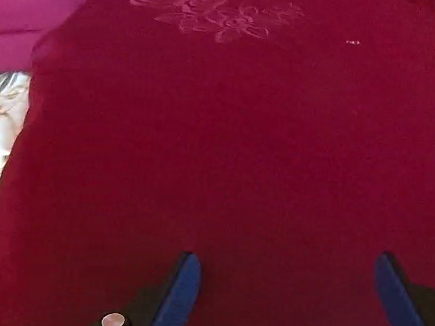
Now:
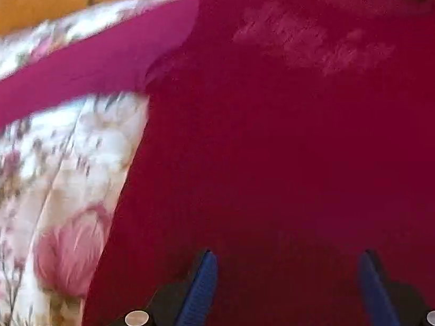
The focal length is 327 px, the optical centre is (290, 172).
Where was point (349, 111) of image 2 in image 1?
[239, 88]
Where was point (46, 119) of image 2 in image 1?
out of view
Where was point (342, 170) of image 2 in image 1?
[219, 163]
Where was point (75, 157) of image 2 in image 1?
out of view
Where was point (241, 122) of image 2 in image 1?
[119, 105]
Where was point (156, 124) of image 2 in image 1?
[37, 112]
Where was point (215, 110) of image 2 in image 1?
[94, 92]
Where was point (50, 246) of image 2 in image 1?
out of view
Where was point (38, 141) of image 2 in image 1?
out of view
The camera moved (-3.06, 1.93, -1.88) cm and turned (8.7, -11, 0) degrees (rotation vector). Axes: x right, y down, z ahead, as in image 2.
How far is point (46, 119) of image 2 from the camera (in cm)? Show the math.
In image 1: out of view, so can't triangulate
Depth ~ 21.4 cm
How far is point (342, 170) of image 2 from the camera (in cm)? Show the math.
In image 1: (219, 163)
Lens distortion: small
Without the rotation = (219, 163) rotated by (-8.7, 11, 0) degrees = (283, 213)
Disparity in x = 283 - 342 = -59 px
Pixels from centre = 283 - 290 = -7 px
Depth = (focal length * move right - pixels from centre * move ahead) / disparity = (327 * (-3.06) - (-7) * (-1.88)) / (-59) = (-1000.62 - 13.16) / (-59) = -1013.78 / (-59) = 17.2 cm
